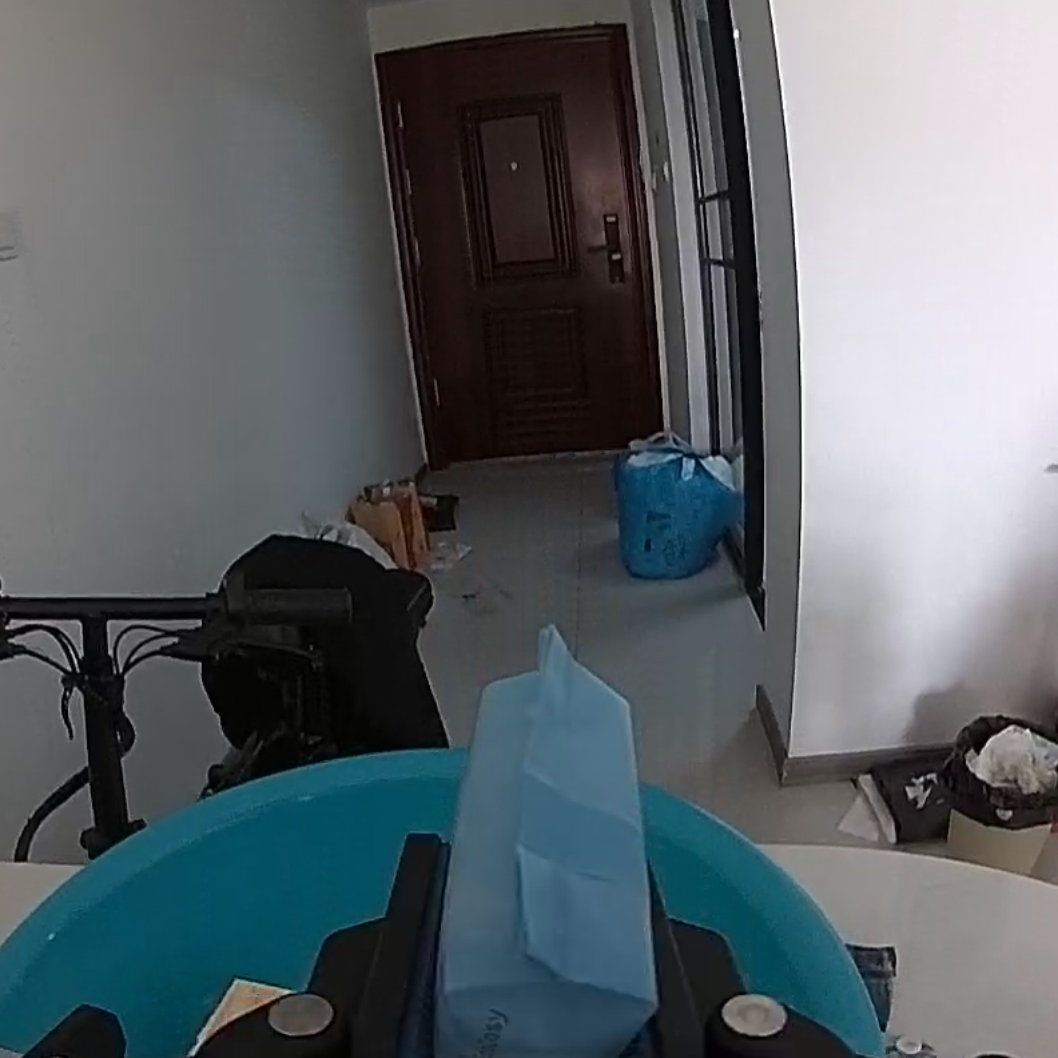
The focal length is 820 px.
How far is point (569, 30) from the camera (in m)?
3.110
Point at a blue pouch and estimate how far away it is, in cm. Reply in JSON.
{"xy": [549, 965], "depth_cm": 6.7}
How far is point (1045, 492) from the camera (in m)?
1.300
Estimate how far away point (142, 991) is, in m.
0.327
